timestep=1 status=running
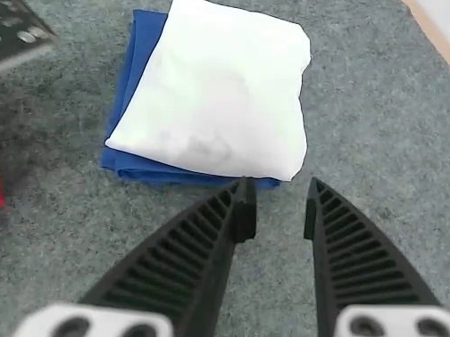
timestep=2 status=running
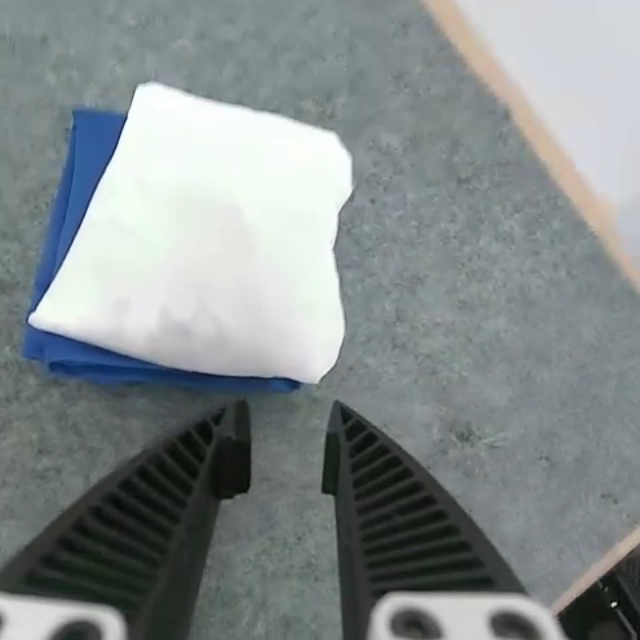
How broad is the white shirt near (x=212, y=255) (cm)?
12.1 cm
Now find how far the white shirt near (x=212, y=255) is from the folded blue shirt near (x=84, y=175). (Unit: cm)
7.5 cm
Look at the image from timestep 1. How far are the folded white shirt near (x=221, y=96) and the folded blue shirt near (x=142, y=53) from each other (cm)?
7.2 cm
